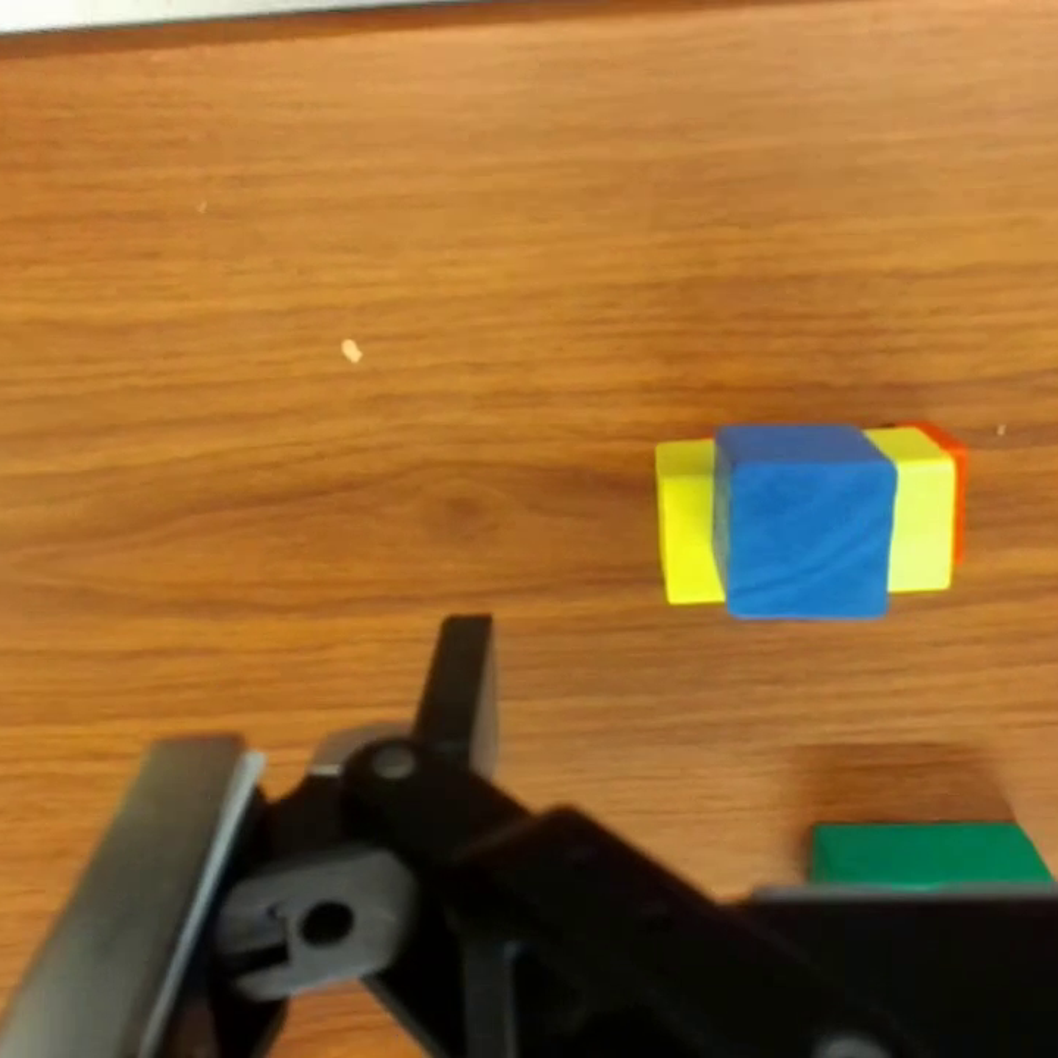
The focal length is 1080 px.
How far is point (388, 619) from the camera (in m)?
0.295
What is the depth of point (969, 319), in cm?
26.9
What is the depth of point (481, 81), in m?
0.254
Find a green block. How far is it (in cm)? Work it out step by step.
Position in the image: (867, 854)
Opposite edges: (810, 858), (1037, 855)
Apparent size = sqrt((1037 - 810)^2 + (858 - 855)^2) = 227 px
Actual size ≈ 6.2 cm
Depth = focal length * actual size / apparent size = 1080 * 6.2 / 227 = 29.5 cm
